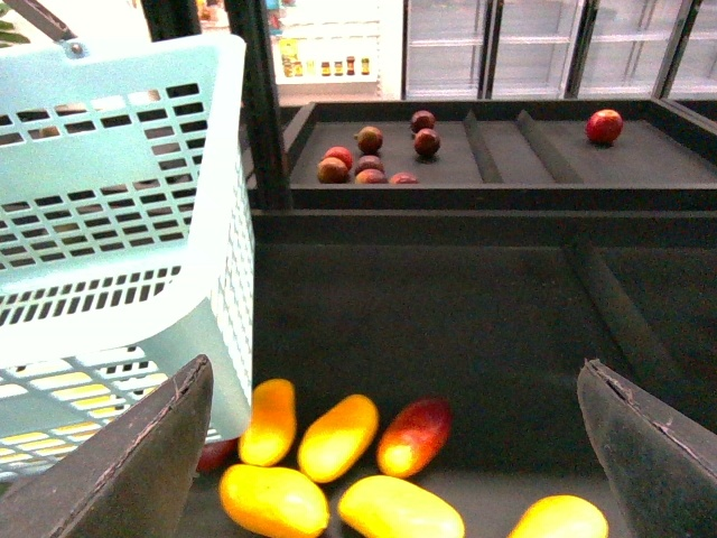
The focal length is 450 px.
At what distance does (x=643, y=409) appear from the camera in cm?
8.1

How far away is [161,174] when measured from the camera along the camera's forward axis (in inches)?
15.40

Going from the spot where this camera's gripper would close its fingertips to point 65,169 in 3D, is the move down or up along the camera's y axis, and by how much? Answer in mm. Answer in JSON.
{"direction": "up", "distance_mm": 112}

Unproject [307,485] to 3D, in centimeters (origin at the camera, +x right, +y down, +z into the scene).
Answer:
(-5.0, 20.5, 43.0)

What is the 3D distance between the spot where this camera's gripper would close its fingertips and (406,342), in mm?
581

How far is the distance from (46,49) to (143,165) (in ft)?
0.336

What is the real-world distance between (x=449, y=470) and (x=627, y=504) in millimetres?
444

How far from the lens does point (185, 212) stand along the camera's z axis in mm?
420

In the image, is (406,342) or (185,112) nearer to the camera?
(185,112)

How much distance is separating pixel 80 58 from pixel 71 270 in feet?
0.656

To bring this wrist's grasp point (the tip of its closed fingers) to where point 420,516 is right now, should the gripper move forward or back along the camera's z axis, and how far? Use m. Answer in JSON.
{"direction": "forward", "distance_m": 0.294}

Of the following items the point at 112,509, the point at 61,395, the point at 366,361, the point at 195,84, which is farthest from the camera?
the point at 366,361

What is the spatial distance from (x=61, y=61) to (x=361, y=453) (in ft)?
1.476

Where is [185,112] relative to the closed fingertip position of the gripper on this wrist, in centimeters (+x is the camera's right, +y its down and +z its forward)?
(-15.1, -15.6, 26.5)

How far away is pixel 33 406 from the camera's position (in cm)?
21.4

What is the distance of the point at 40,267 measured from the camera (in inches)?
16.84

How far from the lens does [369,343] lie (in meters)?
0.665

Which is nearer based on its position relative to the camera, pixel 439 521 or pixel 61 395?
pixel 61 395

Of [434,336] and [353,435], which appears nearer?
[353,435]

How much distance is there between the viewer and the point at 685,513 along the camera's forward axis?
7.2cm

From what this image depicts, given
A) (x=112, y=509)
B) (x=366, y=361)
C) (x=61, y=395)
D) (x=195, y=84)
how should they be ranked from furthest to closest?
1. (x=366, y=361)
2. (x=195, y=84)
3. (x=61, y=395)
4. (x=112, y=509)

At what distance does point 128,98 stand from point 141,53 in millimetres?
35

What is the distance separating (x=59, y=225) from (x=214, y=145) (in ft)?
0.914

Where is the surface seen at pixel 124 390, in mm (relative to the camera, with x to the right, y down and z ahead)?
(-112, 56, 213)

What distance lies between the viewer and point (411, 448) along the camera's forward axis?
1.549 feet

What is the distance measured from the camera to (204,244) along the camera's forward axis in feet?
0.628

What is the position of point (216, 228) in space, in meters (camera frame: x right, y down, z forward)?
(-0.063, -0.020, 0.197)
